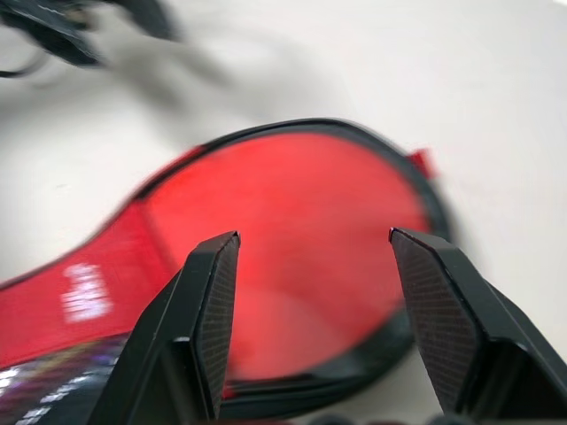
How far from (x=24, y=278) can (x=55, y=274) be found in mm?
24

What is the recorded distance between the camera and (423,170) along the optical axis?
0.688 feet

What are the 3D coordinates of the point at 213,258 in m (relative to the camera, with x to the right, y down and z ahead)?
(-0.014, 0.010, 0.077)

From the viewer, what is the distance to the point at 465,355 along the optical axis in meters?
0.065

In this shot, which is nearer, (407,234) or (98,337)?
(407,234)

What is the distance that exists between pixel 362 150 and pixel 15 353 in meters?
0.218

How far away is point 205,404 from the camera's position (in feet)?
0.219

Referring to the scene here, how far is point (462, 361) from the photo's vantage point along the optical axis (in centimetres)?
6.6

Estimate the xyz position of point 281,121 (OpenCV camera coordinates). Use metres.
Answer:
(0.002, -0.067, 0.260)

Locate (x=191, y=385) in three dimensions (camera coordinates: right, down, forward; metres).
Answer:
(-0.016, 0.032, 0.064)

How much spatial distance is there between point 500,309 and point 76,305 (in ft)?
0.613

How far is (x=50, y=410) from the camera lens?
0.156 m

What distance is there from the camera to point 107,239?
196mm

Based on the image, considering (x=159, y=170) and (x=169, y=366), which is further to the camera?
(x=159, y=170)

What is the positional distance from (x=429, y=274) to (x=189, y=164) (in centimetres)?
17.8

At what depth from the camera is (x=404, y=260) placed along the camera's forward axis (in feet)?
0.320

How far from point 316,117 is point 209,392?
226 mm

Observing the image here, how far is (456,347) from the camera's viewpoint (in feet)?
0.221

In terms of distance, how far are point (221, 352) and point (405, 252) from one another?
2.15 inches

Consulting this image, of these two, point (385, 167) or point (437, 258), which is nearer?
point (437, 258)

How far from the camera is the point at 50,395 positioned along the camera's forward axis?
0.520 ft

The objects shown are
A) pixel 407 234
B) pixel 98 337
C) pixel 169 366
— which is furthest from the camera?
pixel 98 337

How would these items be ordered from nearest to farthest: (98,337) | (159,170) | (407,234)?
1. (407,234)
2. (98,337)
3. (159,170)
